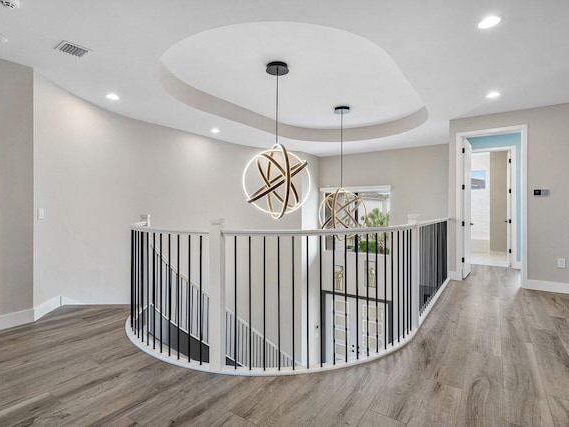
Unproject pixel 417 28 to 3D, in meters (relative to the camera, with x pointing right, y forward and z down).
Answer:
(0.96, 2.33, -1.33)

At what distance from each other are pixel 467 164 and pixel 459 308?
7.92 ft

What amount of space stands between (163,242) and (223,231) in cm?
311

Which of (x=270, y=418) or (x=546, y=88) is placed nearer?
(x=270, y=418)

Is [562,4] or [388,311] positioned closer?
[562,4]

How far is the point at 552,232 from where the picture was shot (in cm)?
414

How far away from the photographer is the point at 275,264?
24.3ft

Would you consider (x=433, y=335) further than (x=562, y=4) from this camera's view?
Yes

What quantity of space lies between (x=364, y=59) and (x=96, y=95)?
2.99 metres

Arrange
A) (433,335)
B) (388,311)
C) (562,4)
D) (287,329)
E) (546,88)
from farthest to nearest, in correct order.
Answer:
(287,329) > (388,311) > (546,88) > (433,335) > (562,4)

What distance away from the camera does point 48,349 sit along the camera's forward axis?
8.40 ft

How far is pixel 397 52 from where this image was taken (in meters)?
2.68

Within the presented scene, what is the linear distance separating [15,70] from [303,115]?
367 centimetres

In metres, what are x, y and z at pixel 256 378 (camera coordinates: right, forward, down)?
(-0.19, 2.15, 1.10)

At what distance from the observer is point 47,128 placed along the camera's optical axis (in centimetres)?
334

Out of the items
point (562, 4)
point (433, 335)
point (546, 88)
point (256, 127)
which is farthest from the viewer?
point (256, 127)

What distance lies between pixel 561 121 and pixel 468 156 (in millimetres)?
1127

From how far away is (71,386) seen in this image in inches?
80.7

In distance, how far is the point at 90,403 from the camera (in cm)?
188

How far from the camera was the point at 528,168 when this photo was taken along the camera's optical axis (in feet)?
14.0

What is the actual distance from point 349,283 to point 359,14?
5482mm

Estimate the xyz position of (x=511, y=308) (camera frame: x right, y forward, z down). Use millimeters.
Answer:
(2447, 3506, 1023)

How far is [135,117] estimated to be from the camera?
446 cm
